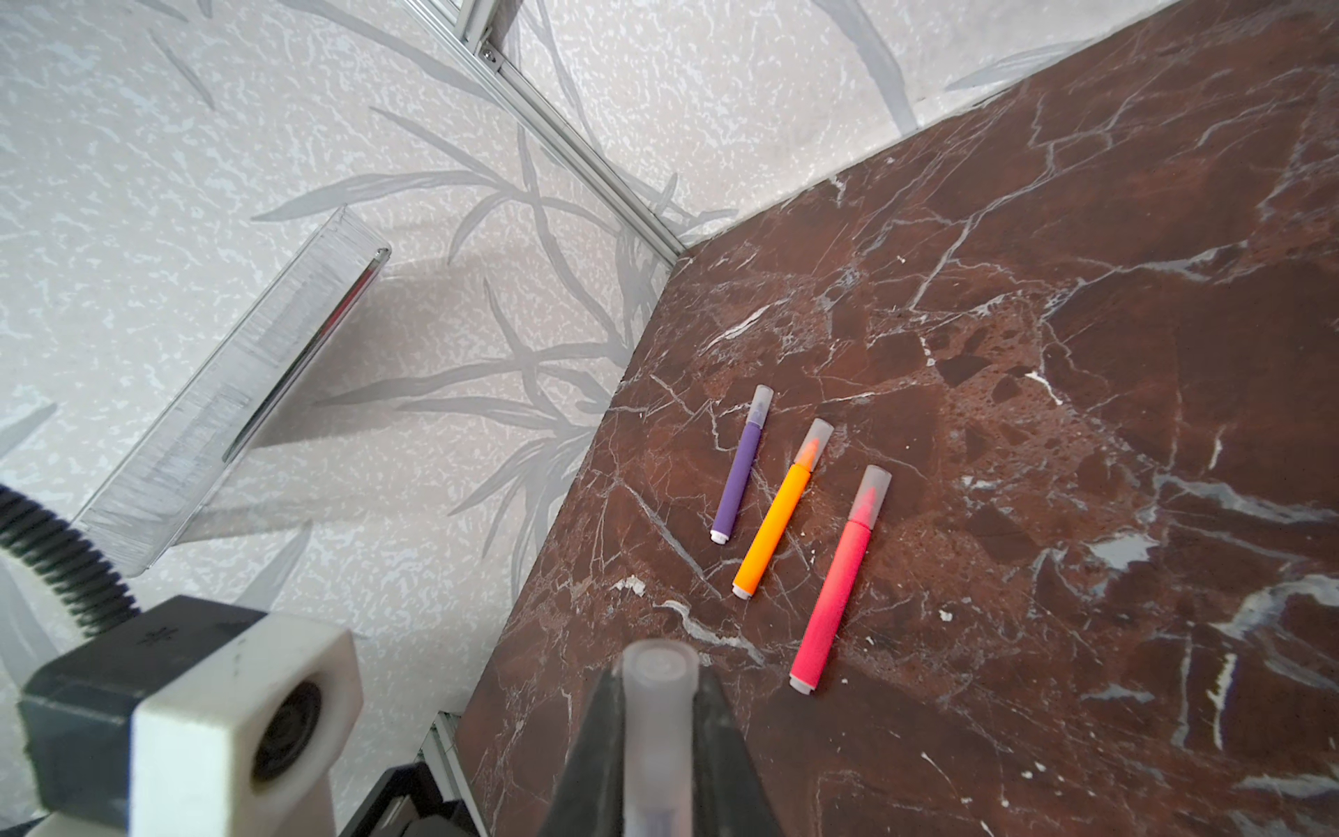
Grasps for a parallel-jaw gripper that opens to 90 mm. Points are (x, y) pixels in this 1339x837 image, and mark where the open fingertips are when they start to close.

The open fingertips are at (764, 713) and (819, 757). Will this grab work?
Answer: No

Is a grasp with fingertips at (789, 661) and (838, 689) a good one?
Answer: No

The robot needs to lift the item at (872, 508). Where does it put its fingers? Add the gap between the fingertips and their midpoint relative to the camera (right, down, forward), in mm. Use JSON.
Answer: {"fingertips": [[824, 568], [872, 587]], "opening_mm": 34, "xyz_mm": [119, 90, 289]}

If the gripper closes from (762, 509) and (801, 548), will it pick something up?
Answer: Yes

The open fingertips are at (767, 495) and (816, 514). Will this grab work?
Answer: Yes

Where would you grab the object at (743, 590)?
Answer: [[765, 504], [808, 526]]

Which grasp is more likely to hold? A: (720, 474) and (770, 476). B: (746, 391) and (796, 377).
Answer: A

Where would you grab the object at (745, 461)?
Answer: [[727, 458], [772, 464]]

